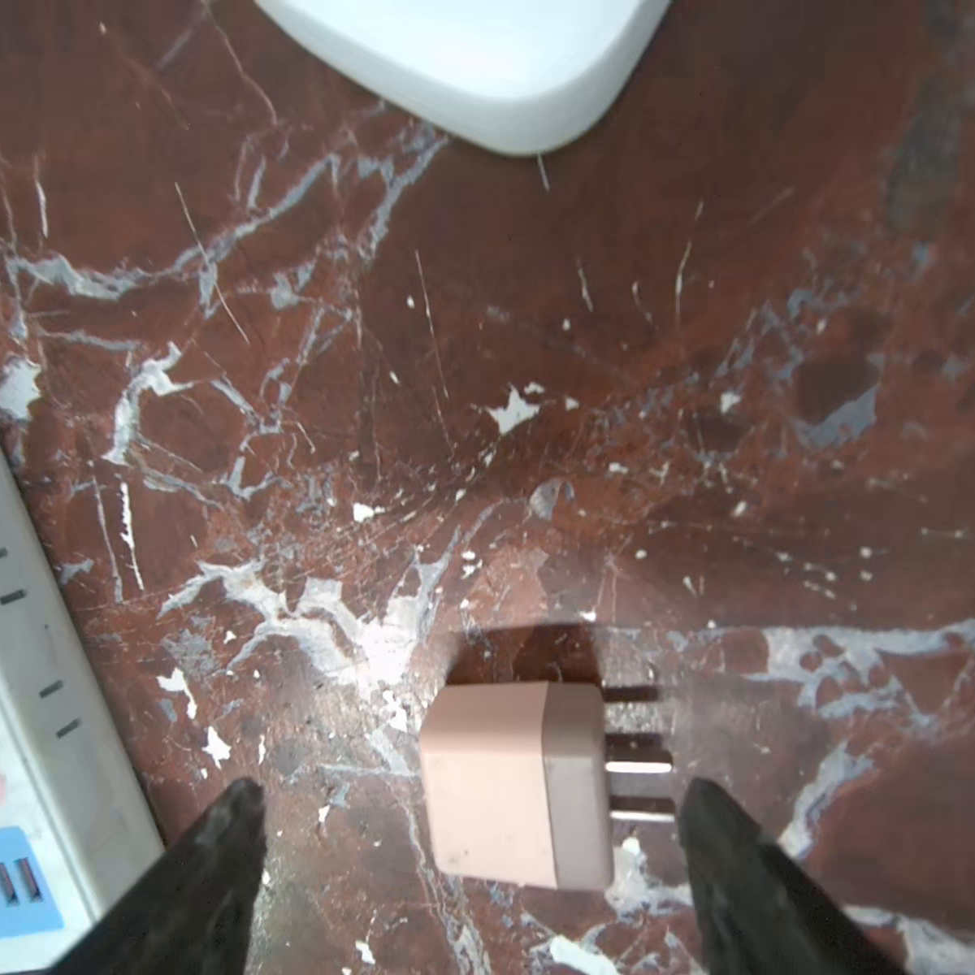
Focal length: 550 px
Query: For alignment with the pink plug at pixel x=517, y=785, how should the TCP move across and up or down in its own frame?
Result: 0.013m right / 0.028m down
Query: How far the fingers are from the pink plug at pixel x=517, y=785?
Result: 0.039m
